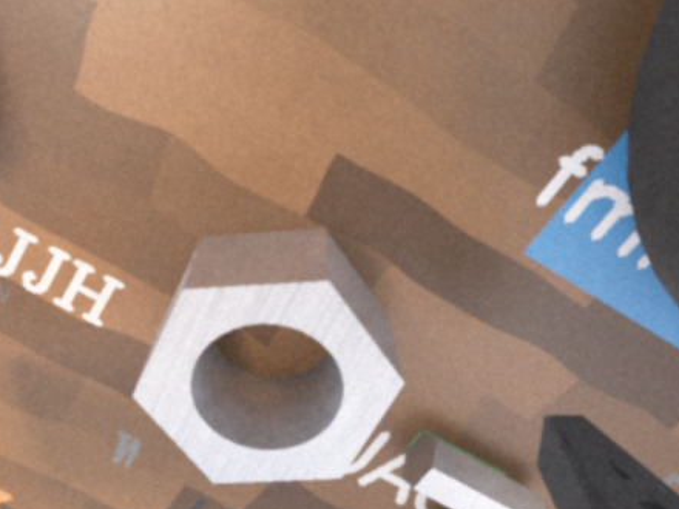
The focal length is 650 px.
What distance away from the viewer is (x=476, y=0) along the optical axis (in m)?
0.09

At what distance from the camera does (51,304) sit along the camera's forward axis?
0.10 metres

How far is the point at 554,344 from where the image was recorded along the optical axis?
0.11m

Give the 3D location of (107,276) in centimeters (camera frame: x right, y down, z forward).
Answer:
(-3.6, 0.3, 9.9)

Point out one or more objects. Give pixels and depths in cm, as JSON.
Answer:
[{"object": "nut", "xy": [263, 409], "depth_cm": 10.1}]

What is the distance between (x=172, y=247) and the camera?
0.10 meters

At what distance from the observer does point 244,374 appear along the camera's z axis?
0.11 m

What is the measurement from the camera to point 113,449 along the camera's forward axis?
0.11 m

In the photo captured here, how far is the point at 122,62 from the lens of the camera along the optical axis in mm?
85

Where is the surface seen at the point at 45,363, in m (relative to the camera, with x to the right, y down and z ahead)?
(-0.049, 0.018, 0.106)

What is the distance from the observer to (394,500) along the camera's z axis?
12.1 centimetres
